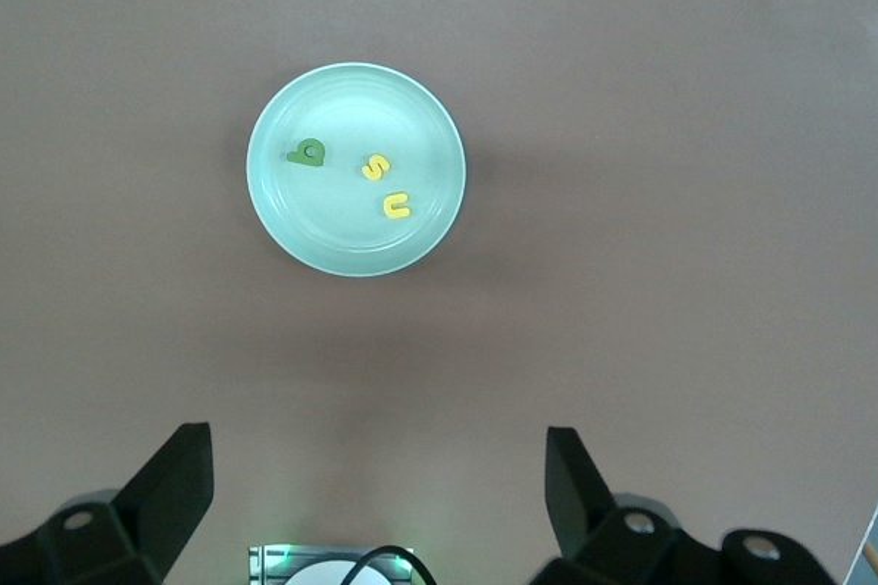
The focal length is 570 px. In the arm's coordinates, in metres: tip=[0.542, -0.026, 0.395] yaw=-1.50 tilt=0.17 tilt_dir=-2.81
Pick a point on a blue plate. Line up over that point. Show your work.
Blue plate: at (355, 162)
Where the gripper would land: (388, 182)
Error right in the image ≈ -0.031 m
Error up in the image ≈ 0.020 m
Image right, in the arm's axes = (cos(yaw), sin(yaw)) = (cos(-1.50), sin(-1.50)) = (0.071, -0.997)
Image up, in the arm's axes = (-sin(yaw), cos(yaw)) = (0.997, 0.071)
Move = error right × image right + error up × image up = -0.031 × (0.071, -0.997) + 0.020 × (0.997, 0.071) = (0.018, 0.032) m
New position = tip + move = (0.542, -0.026) + (0.018, 0.032) = (0.560, 0.006) m
Distance to move = √(0.018² + 0.032²) = 0.037 m
Already lined up (within 0.02 m)? 0.037 ≥ 0.02, so no
